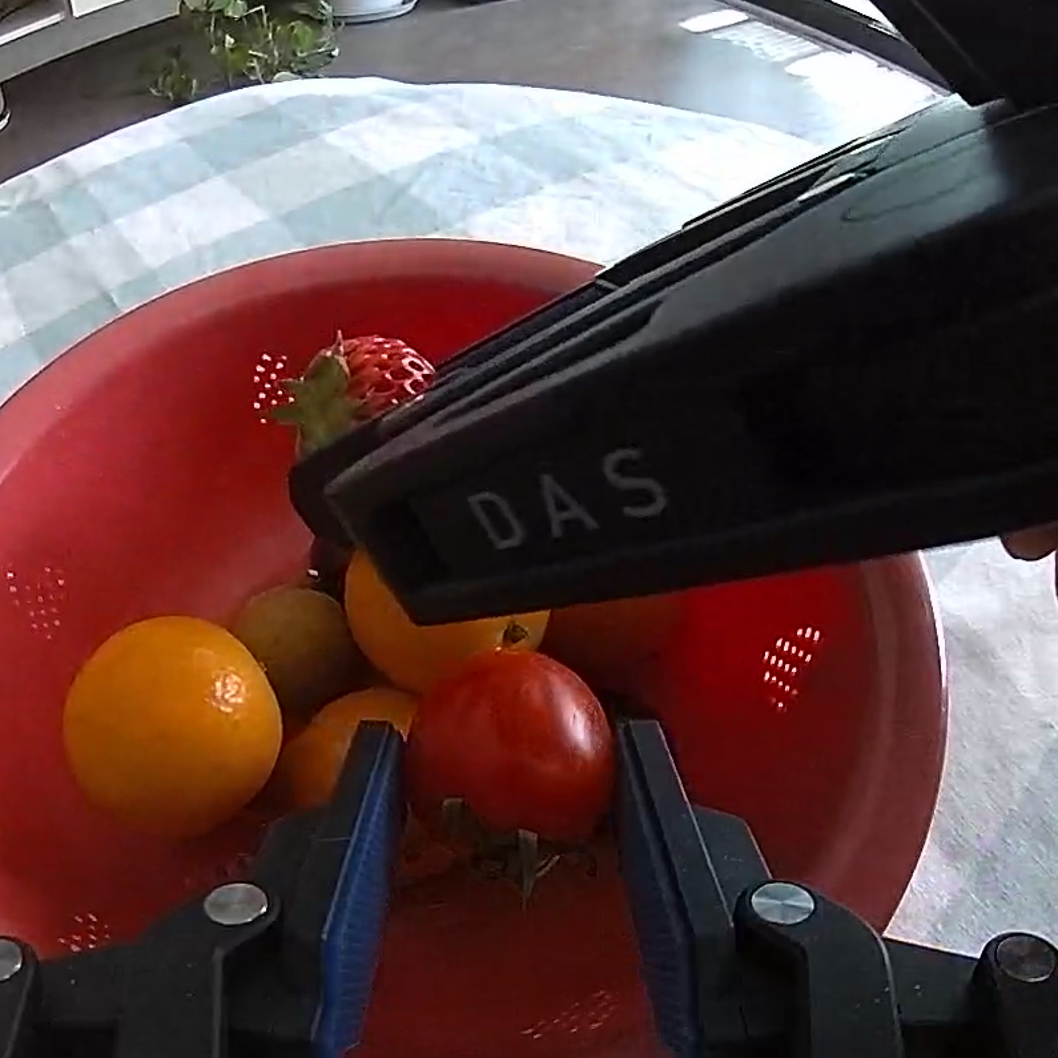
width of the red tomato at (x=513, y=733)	2.9 centimetres
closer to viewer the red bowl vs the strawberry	the strawberry
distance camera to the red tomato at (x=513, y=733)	10.9 centimetres
